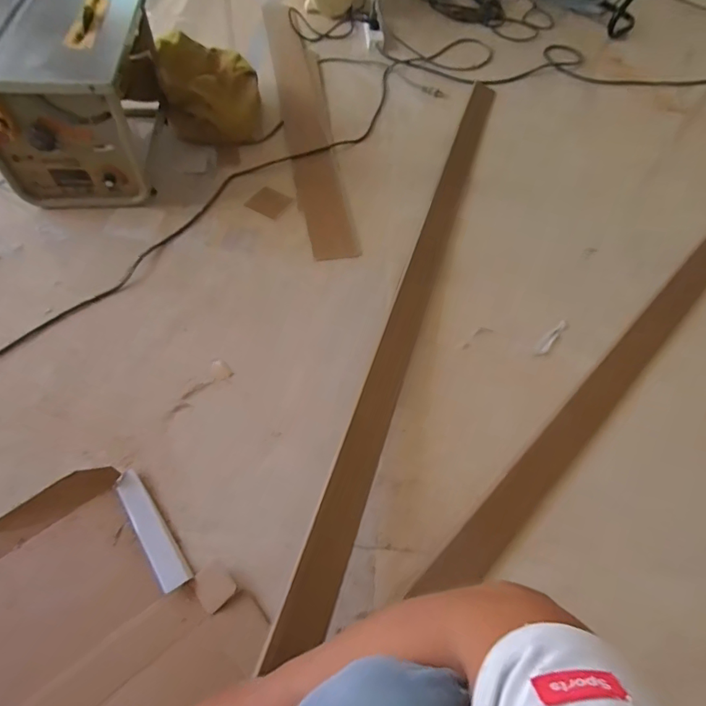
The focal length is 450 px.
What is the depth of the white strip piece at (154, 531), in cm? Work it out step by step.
Edges: (122, 472), (179, 587)
Real span ≈ 18.3 cm
Apparent span = √((179 - 122)² + (587 - 472)²) = 128 px
Distance from the camera = focal length × real span / apparent span = 450 × 18.3 / 128 = 64.3 cm
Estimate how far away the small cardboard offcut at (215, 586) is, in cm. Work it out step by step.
Edges: (198, 599), (230, 573)
Real span ≈ 5.6 cm
Apparent span = √((230 - 198)² + (599 - 573)²) = 41 px
Distance from the camera = focal length × real span / apparent span = 450 × 5.6 / 41 = 61.5 cm
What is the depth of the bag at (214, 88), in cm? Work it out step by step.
Edges: (183, 32), (183, 139)
Real span ≈ 27.3 cm
Apparent span = 139 - 32 = 107 px
Distance from the camera = focal length × real span / apparent span = 450 × 27.3 / 107 = 114.8 cm
